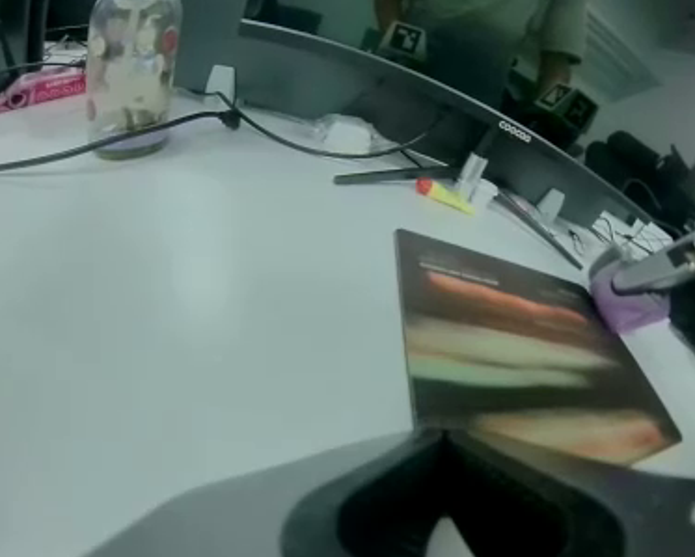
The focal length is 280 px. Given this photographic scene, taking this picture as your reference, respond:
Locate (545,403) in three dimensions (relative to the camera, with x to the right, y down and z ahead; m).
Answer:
(0.109, 0.073, 0.124)

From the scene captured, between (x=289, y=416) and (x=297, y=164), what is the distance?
0.248 metres

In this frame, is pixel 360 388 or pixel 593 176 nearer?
pixel 360 388

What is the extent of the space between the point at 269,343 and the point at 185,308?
0.150 ft

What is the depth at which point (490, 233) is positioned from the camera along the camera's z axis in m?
0.285

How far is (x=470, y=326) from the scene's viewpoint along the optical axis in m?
0.161

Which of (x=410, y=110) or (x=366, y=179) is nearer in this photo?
(x=366, y=179)

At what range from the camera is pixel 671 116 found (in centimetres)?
130.2

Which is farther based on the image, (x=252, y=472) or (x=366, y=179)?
(x=366, y=179)

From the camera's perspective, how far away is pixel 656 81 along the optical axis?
140.2 centimetres

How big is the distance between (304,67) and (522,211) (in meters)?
0.348

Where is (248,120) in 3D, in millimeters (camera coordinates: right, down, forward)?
(-125, -185, 322)

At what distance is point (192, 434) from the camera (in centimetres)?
9.6

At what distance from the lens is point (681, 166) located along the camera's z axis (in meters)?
0.422

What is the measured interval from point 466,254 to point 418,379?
143 millimetres

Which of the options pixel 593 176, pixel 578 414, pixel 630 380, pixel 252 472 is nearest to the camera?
pixel 252 472

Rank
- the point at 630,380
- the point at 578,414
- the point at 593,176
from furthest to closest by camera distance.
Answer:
the point at 593,176, the point at 630,380, the point at 578,414

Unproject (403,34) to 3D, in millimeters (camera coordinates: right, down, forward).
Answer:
(74, -471, 444)

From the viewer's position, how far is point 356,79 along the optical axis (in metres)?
0.316

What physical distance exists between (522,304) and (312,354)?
0.546 ft

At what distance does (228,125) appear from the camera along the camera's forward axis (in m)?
0.316

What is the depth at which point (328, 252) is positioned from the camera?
191 millimetres

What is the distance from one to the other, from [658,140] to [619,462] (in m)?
3.351
